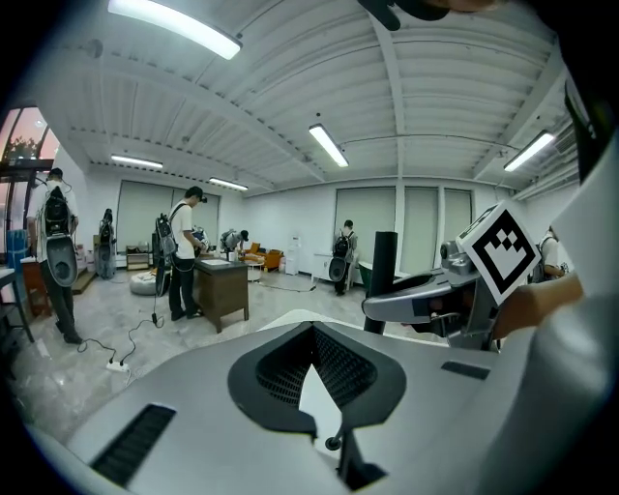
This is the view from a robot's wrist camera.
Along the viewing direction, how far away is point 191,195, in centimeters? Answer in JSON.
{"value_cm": 146}

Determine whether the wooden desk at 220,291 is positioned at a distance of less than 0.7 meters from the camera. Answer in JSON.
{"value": false}

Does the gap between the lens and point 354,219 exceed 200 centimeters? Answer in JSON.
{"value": true}

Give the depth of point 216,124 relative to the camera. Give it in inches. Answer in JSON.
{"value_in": 68}

